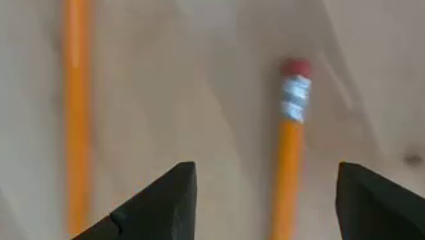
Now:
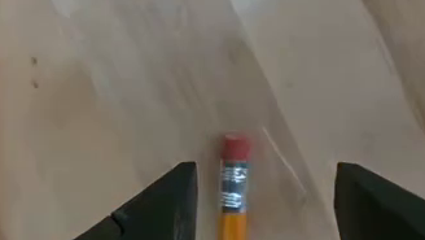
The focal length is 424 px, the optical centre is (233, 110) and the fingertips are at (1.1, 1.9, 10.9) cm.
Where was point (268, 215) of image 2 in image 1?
[321, 126]
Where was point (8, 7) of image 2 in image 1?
out of view
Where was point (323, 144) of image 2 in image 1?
[371, 68]
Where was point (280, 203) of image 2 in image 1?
[332, 114]
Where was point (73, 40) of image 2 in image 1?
out of view
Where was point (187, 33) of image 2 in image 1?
out of view
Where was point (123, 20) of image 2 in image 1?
out of view
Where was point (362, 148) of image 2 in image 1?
[403, 74]
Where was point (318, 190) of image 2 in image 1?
[364, 107]
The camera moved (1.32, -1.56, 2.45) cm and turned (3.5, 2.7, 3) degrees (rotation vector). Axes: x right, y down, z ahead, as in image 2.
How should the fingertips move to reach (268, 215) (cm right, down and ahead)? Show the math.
Match in image 1: (321, 126)
Lens distortion: small
Corrected for the turn = (321, 126) rotated by (-3.5, -2.7, -3) degrees = (302, 148)
Parallax in y = 148 - 215 = -67 px
Pixels from centre = 148 - 110 = 38 px
Depth = (focal length · move down - pixels from centre · move ahead) / parallax = (424 · (-1.56) - 38 · 2.45) / (-67) = (-661.44 - 93.1) / (-67) = -754.54 / (-67) = 11.3 cm
Right of the camera = (x - centre x) · depth / focal length = (268 - 233) · 11.3 / 424 = 0.9 cm
Down from the camera = (y - centre y) · depth / focal length = (215 - 110) · 11.3 / 424 = 2.8 cm
From the fingertips = (right, down, depth) - fingertips = (0.9, 2.8, 11.3) - (1.1, 1.9, 10.9) = (-0.2, 0.9, 0.4) cm
Between the fingers? maybe
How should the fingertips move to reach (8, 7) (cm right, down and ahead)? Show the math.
Match in image 1: out of view, so can't triangulate
Depth ≈ 11.5 cm
Right of the camera = (x - centre x) · depth / focal length = (8 - 233) · 11.5 / 424 = -6.1 cm
Down from the camera = (y - centre y) · depth / focal length = (7 - 110) · 11.5 / 424 = -2.8 cm
From the fingertips = (right, down, depth) - fingertips = (-6.1, -2.8, 11.5) - (1.1, 1.9, 10.9) = (-7.2, -4.7, 0.6) cm
Between the fingers? no
